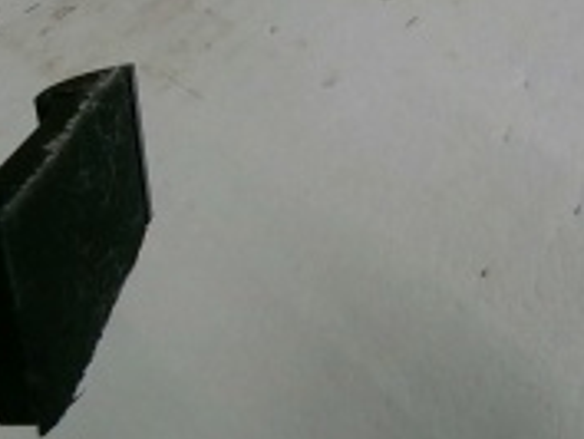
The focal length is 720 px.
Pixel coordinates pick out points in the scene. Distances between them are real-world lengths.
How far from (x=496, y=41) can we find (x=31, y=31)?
0.162 meters

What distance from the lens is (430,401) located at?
154 mm

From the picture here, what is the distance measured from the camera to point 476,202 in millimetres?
176

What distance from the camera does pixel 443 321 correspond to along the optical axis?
0.163 metres

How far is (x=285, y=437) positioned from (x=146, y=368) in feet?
0.126

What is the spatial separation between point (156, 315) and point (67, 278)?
9.7 centimetres

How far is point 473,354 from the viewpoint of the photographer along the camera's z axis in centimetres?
15.7

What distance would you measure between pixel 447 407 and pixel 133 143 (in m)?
0.087

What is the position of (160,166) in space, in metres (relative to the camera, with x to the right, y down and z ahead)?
(-0.037, -0.015, 0.208)

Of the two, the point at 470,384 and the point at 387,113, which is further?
the point at 387,113

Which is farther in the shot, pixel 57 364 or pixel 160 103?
pixel 160 103

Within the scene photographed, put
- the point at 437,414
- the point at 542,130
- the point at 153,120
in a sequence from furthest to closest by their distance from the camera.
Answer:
the point at 153,120 > the point at 542,130 > the point at 437,414

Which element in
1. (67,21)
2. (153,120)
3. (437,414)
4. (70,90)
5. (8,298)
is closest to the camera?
(8,298)

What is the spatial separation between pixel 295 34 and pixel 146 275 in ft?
0.292

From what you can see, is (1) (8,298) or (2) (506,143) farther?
(2) (506,143)

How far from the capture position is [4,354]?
0.255 feet

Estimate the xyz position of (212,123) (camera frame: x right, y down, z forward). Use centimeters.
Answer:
(-2.3, -2.8, 21.2)

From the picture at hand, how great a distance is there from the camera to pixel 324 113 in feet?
0.667

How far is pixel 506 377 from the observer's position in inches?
6.03

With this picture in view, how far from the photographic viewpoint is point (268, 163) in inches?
7.82

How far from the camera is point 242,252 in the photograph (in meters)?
0.186

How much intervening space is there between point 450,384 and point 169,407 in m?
0.063

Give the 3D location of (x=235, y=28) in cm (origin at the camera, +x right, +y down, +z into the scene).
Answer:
(-1.8, -6.3, 23.2)
